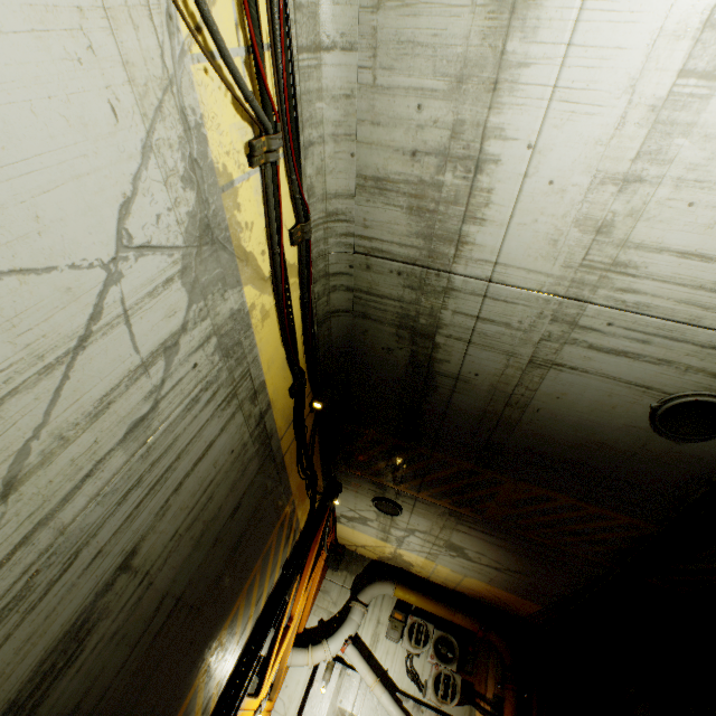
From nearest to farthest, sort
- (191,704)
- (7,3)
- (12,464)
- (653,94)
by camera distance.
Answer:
(7,3) < (12,464) < (653,94) < (191,704)

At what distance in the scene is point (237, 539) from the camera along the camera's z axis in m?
4.69

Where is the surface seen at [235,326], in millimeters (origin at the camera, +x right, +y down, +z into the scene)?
(-1142, -297, 3336)

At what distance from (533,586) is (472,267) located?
9.61 meters

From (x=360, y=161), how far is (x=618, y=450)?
5409 millimetres

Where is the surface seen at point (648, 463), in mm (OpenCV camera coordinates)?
(4302, 1567, 5305)

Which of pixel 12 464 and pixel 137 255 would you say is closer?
pixel 12 464

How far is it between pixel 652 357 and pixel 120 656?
20.2 ft

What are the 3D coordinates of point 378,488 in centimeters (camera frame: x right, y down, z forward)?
(52, 328, 902)

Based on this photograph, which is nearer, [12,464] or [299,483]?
[12,464]

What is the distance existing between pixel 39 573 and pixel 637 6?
5413mm

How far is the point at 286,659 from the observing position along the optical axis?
1016cm

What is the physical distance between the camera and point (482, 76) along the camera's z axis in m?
3.08

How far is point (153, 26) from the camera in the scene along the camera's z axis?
6.22ft

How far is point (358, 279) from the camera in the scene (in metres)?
4.96

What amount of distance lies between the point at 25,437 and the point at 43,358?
43cm

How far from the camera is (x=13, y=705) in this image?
7.25ft

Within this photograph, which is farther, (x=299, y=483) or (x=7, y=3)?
(x=299, y=483)

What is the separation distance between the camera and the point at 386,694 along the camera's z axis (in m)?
10.1

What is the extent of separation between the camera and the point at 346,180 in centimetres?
408

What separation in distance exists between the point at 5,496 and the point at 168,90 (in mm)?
2377

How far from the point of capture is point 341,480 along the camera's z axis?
9492mm

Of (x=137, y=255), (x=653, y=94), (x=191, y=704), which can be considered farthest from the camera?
(x=191, y=704)
